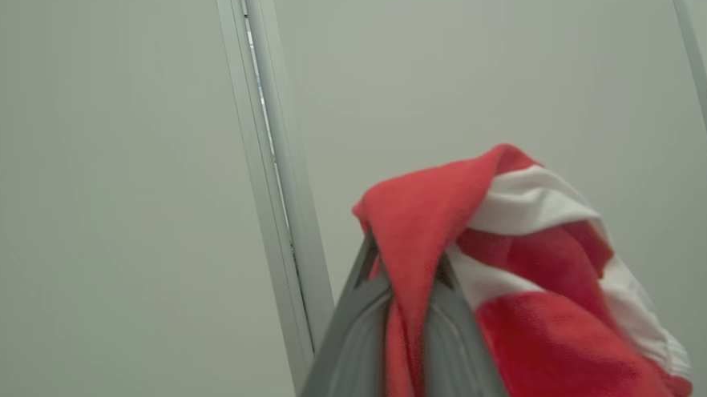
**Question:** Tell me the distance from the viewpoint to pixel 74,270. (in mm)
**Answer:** ~434 millimetres.

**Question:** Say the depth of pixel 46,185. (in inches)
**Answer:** ~17.3 inches.

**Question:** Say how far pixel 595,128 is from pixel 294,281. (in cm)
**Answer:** ~63.0 centimetres.

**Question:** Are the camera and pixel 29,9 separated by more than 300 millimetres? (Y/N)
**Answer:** Y.

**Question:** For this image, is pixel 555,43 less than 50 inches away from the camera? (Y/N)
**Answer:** Y.

